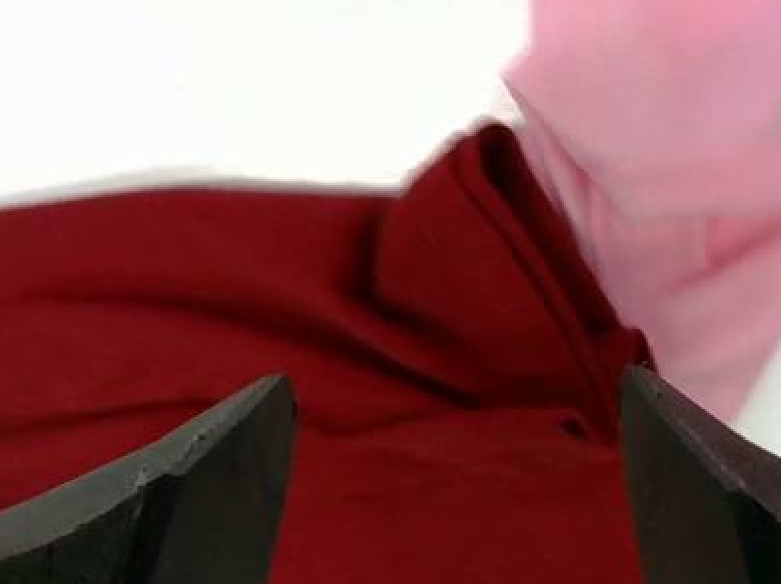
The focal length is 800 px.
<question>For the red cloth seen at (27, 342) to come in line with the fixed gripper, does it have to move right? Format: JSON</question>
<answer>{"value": true}</answer>
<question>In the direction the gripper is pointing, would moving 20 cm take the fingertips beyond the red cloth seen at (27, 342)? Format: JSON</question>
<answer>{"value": true}</answer>
